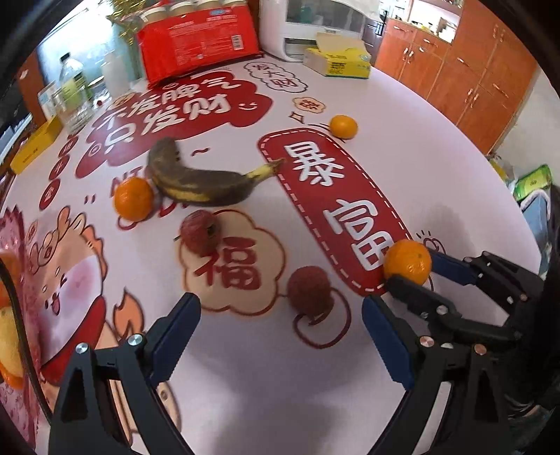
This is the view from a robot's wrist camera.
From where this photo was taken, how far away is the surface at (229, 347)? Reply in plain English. The camera is 12.9 cm from the surface at (229, 347).
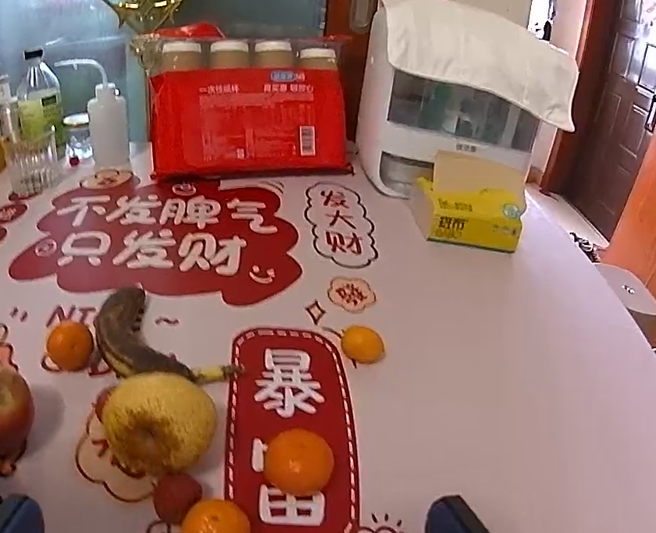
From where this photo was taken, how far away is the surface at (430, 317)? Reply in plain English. The camera is 48.0 cm from the surface at (430, 317).
